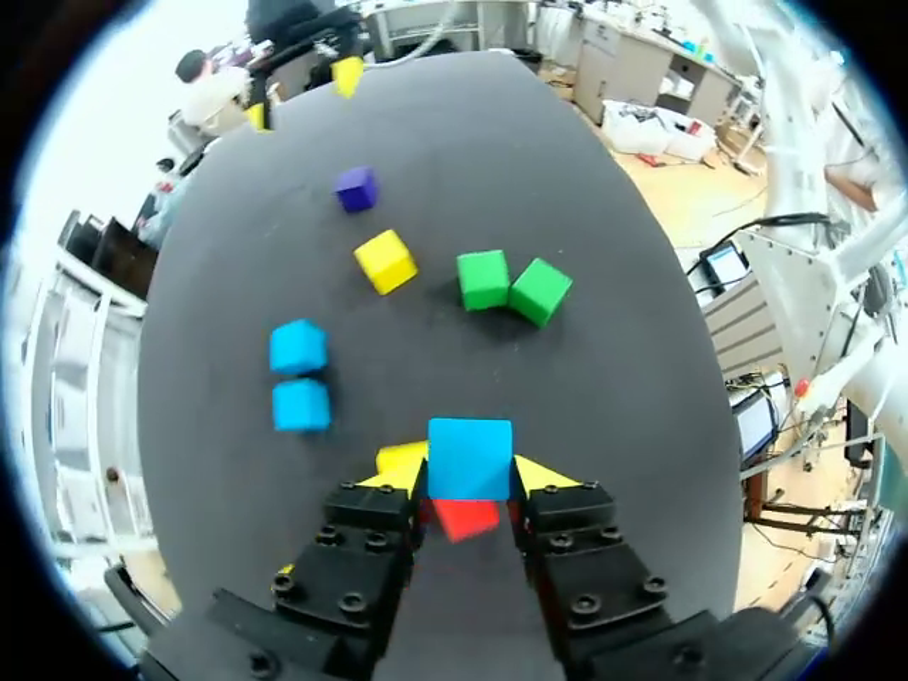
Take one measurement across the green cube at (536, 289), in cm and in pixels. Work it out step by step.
True size ≈ 3.1 cm
Endpoints: (519, 278), (558, 304)
Size in the image = √((558 − 519)² + (304 − 278)²) = 47 px
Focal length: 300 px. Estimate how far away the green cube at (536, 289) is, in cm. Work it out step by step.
Distance = focal length × true size ÷ size in the image = 300 × 3.1 ÷ 47 = 19.8 cm
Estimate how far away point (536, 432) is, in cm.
19.4
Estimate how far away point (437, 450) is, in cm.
10.4
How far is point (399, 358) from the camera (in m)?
0.212
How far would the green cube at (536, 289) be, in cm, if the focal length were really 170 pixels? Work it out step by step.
Distance = focal length × true size ÷ size in the image = 170 × 3.1 ÷ 47 = 11.2 cm
